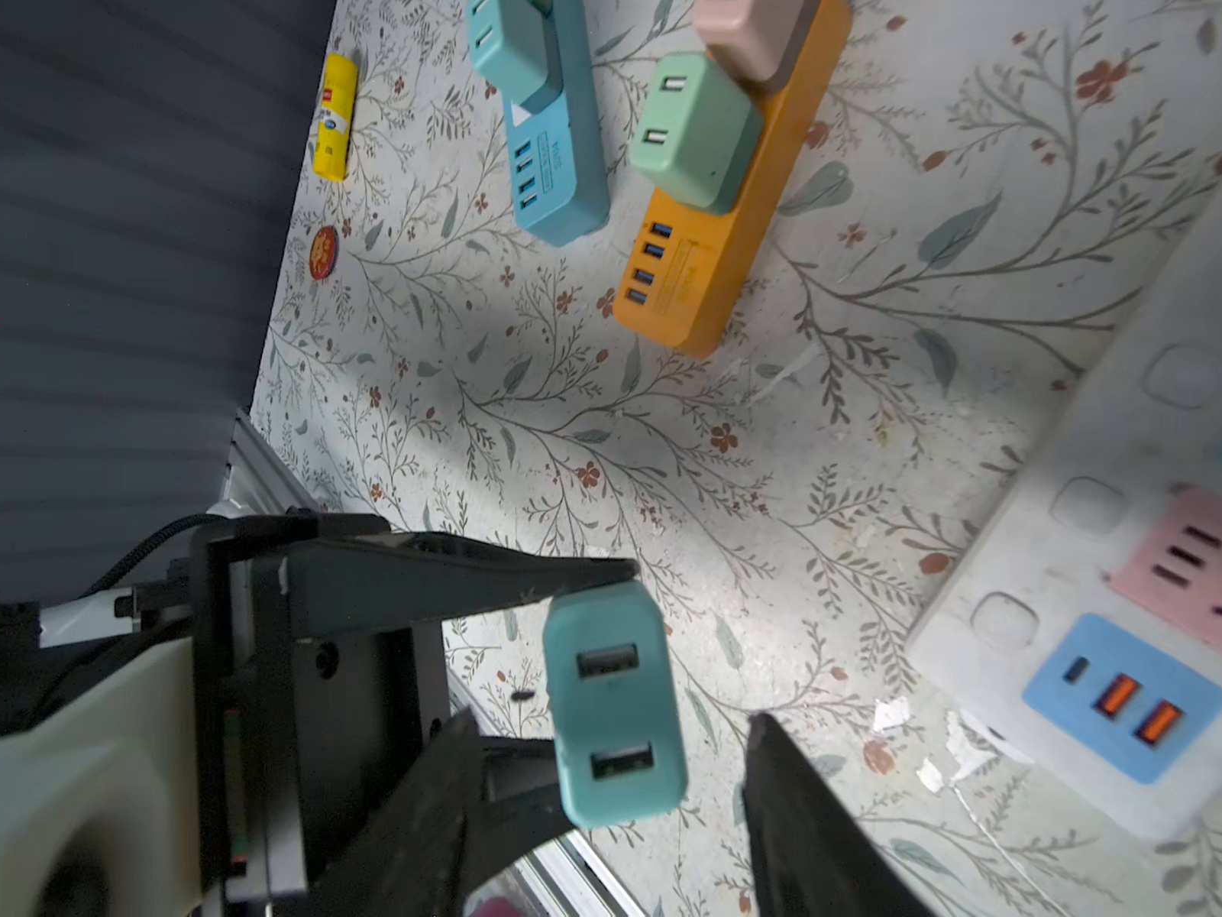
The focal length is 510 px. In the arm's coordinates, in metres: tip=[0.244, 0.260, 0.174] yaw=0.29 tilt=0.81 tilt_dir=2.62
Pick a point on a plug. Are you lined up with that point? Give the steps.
Plug: at (613, 708)
Where the gripper would land if lowered straight down: (631, 724)
Gap right in the image ≈ -0.004 m
Gap up in the image ≈ 0.002 m
Image right, in the arm's axes = (cos(yaw), sin(yaw)) = (cos(0.29), sin(0.29)) = (0.958, 0.286)
Image up, in the arm's axes = (-sin(yaw), cos(yaw)) = (-0.286, 0.958)
Move = gap right × image right + gap up × image up = -0.004 × (0.958, 0.286) + 0.002 × (-0.286, 0.958) = (-0.004, 0.001) m
New position = tip + move = (0.244, 0.260) + (-0.004, 0.001) = (0.240, 0.261) m
Distance to move = √((-0.004)² + 0.001²) = 0.004 m
Lined up (within 0.02 m)? 0.004 < 0.02, so yes
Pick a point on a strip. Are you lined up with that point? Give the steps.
Strip: at (1145, 555)
Where the gripper would land if lowered straight down: (631, 724)
Gap right in the image ≈ 0.097 m
Gap up in the image ≈ 0.025 m
Image right, in the arm's axes = (cos(yaw), sin(yaw)) = (cos(0.29), sin(0.29)) = (0.958, 0.286)
Image up, in the arm's axes = (-sin(yaw), cos(yaw)) = (-0.286, 0.958)
Move = gap right × image right + gap up × image up = 0.097 × (0.958, 0.286) + 0.025 × (-0.286, 0.958) = (0.086, 0.052) m
New position = tip + move = (0.244, 0.260) + (0.086, 0.052) = (0.330, 0.312) m
Distance to move = √(0.086² + 0.052²) = 0.100 m
Lined up (within 0.02 m)? 0.100 ≥ 0.02, so no
